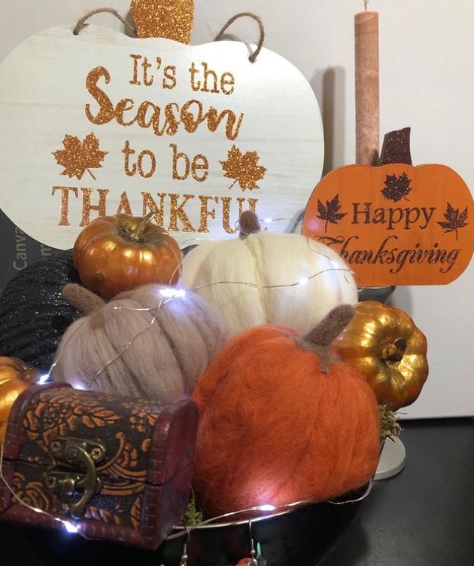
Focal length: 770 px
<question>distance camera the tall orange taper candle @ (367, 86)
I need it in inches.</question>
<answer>26.5 inches.</answer>
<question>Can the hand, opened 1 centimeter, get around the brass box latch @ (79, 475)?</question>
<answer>No.</answer>
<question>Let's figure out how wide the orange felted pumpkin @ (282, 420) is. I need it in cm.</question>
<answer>11.4 centimeters.</answer>
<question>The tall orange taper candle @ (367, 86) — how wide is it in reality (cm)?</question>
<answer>2.0 centimeters.</answer>
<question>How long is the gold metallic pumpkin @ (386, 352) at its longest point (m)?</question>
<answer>0.084 meters.</answer>
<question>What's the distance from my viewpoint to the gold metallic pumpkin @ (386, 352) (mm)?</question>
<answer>582 millimeters.</answer>
